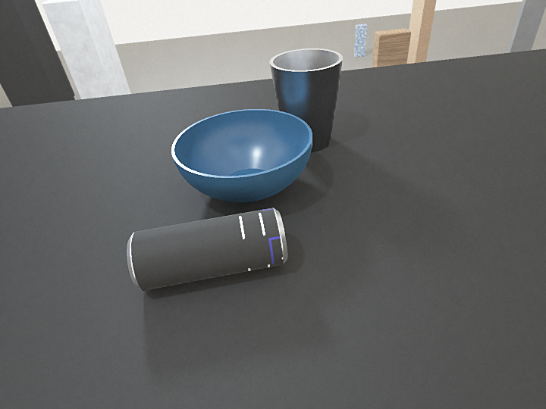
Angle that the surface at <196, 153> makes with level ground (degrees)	59 degrees
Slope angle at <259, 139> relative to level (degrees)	52 degrees
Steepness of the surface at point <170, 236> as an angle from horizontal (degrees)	10 degrees
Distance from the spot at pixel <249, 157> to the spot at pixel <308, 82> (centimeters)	12cm
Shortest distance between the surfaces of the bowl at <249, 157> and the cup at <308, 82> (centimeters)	1cm
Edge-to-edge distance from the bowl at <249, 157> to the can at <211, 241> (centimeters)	3cm
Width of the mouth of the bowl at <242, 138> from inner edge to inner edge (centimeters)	15cm
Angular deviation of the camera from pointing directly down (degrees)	52 degrees
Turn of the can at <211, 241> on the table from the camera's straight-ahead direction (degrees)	83 degrees
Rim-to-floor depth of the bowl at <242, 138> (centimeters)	6cm
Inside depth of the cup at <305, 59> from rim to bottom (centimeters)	11cm
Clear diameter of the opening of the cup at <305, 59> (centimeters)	8cm
